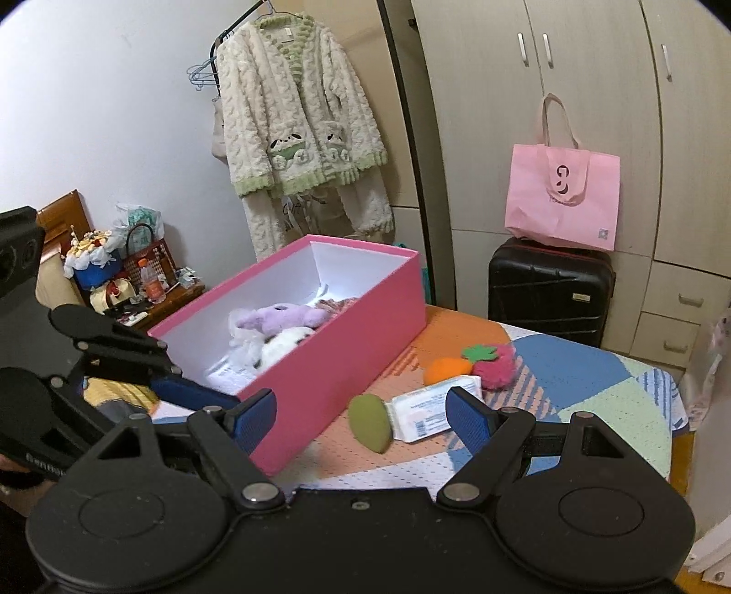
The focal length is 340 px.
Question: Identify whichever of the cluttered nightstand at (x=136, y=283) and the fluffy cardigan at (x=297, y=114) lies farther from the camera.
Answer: My answer is the cluttered nightstand.

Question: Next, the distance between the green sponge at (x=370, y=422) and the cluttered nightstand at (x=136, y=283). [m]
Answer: My estimate is 1.233 m.

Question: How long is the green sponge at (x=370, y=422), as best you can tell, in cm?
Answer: Somewhere around 6.0 cm.

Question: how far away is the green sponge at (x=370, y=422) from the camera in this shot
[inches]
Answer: About 12.2 in from the camera.

